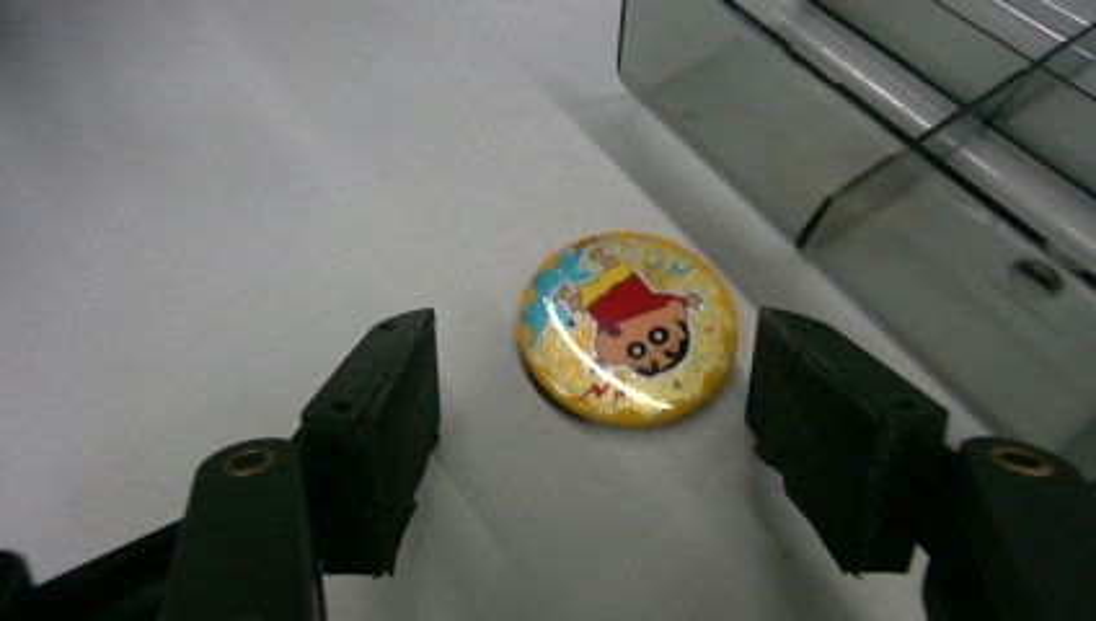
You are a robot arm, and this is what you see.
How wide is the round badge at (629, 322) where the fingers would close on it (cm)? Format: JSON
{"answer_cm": 4.2}
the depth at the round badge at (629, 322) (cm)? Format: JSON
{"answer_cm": 11.1}
